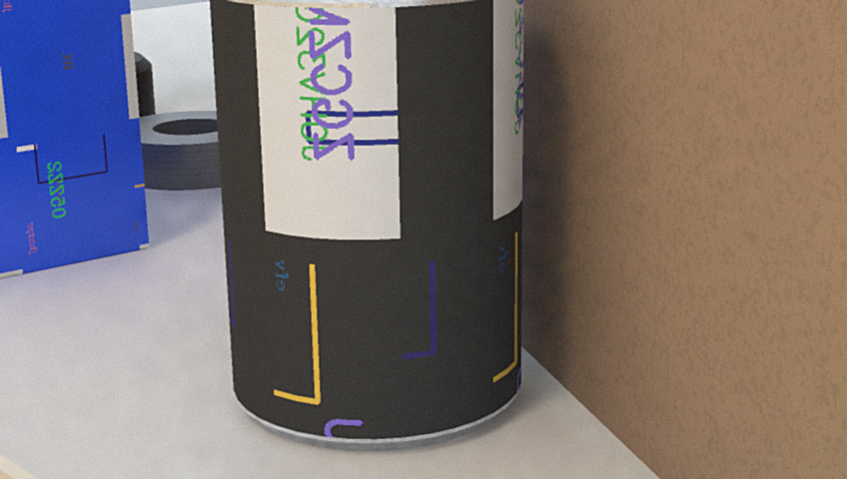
Operator: Which is at a greater distance from the camera, pixel (x=776, y=387) or pixel (x=164, y=138)?
Robot: pixel (x=164, y=138)
Operator: From the viewpoint of this shot, is pixel (x=125, y=70) under 60 centimetres away?
Robot: yes
Operator: Let me know the depth of pixel (x=164, y=337). Report lengths in cm.
Robot: ~39.7 centimetres
Operator: Where along the depth axis is pixel (x=241, y=44), counting from the camera? Report lengths in cm.
Robot: ~30.3 centimetres
Operator: Camera distance of pixel (x=546, y=199)? Report lengths in cm.
Robot: ~35.6 centimetres
Operator: So how far away from us is pixel (x=485, y=337) in this picture? Report lengths in cm.
Robot: ~32.4 centimetres
